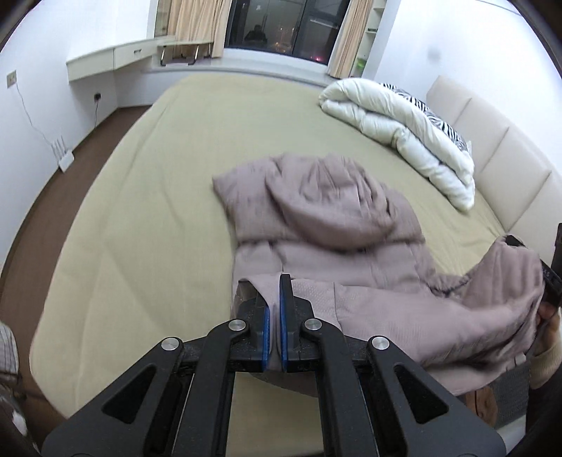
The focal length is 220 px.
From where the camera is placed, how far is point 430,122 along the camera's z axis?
0.749 meters

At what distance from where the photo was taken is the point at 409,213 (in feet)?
1.468

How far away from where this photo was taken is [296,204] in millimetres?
386

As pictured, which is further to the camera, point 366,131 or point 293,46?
point 293,46

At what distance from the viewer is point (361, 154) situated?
795 millimetres

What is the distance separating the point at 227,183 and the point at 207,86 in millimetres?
943

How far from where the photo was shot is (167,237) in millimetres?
363

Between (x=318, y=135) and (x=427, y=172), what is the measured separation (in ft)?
1.747

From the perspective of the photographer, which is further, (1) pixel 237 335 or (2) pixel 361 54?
(2) pixel 361 54

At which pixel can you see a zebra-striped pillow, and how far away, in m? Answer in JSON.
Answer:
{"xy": [436, 116], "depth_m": 0.800}

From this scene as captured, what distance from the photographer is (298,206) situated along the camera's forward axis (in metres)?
0.382

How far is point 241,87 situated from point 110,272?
3.931 ft

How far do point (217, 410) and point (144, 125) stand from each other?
2.864 ft

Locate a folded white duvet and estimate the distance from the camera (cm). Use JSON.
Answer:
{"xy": [400, 134], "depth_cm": 84.2}

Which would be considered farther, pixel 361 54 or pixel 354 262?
pixel 361 54

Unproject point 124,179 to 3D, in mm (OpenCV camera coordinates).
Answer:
(-385, -123, 453)

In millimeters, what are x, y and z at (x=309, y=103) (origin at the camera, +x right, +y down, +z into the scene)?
(195, -709, 1095)

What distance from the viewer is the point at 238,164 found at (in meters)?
0.564

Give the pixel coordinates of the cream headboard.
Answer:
(492,148)

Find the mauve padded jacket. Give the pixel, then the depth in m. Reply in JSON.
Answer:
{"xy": [327, 218], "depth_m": 0.370}

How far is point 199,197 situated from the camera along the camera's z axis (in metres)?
0.451

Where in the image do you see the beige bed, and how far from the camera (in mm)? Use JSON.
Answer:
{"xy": [141, 211], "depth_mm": 396}
